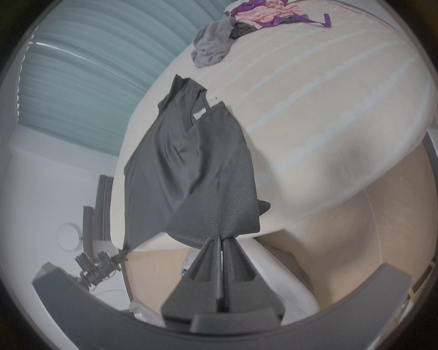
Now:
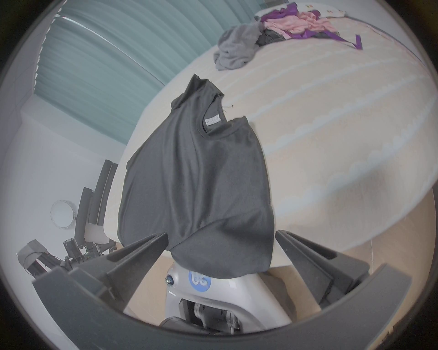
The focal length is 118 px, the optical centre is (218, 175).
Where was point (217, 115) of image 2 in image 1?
[203, 109]
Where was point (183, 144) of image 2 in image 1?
[176, 140]
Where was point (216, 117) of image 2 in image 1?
[203, 110]
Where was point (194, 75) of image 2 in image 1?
[176, 76]
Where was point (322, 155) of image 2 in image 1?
[299, 124]
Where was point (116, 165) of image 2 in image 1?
[111, 178]
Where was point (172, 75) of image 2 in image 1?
[152, 80]
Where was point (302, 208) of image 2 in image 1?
[288, 170]
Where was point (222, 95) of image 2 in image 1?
[205, 90]
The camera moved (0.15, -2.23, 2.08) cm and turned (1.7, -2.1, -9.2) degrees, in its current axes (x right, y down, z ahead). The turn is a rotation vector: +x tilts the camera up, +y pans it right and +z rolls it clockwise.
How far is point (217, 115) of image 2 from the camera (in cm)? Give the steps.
In image 1: (203, 109)
Lens distortion: too large to triangulate
Depth by eye ~ 23.5 cm
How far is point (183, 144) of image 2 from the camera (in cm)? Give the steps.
In image 1: (176, 140)
Lens distortion: small
Corrected for the turn = (176, 140) rotated by (-1.7, 2.1, 9.2) degrees = (187, 138)
Parallax in y = 138 - 144 = -6 px, too small to triangulate
Depth by eye ~ 26.9 cm
